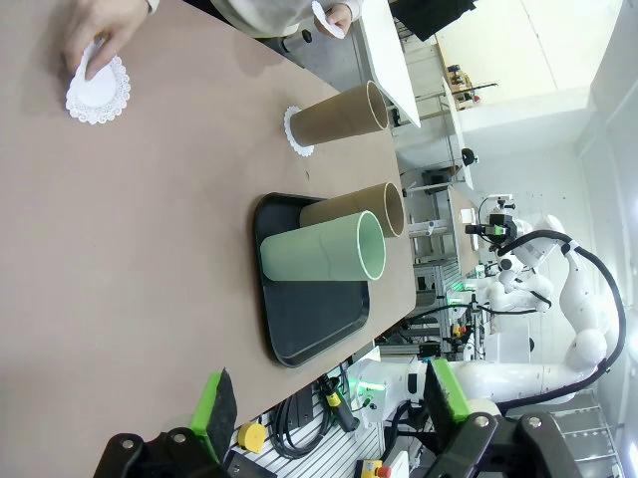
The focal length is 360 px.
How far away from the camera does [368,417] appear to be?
0.962 meters

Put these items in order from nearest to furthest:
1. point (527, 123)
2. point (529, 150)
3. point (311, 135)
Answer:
point (311, 135) → point (527, 123) → point (529, 150)

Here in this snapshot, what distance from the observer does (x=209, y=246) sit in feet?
1.401

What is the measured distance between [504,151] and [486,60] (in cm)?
137.5

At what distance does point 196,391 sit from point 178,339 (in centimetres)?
6.7

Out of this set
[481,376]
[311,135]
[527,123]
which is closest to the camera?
[311,135]

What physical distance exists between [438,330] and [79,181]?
8.969 feet

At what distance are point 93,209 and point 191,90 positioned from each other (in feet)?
0.706

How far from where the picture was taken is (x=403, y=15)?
3377 millimetres

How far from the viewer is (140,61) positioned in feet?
1.160

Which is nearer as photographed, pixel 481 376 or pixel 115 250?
pixel 115 250

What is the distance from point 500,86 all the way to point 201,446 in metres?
5.330

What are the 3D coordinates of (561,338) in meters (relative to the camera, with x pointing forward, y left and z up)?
(4.350, -3.646, -1.454)

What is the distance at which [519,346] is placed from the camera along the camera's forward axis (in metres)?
2.148

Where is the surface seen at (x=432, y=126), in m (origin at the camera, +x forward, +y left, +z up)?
(3.809, -1.305, 1.294)

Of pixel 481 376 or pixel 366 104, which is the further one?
pixel 481 376

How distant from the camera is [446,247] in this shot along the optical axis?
299.9 centimetres

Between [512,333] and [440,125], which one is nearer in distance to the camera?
[512,333]

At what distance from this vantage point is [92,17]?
0.247 meters

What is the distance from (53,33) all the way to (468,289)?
9.403ft

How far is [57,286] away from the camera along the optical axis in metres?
0.258

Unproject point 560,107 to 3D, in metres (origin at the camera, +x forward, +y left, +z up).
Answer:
(2.964, -2.548, 1.400)

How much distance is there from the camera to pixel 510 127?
11.452 feet
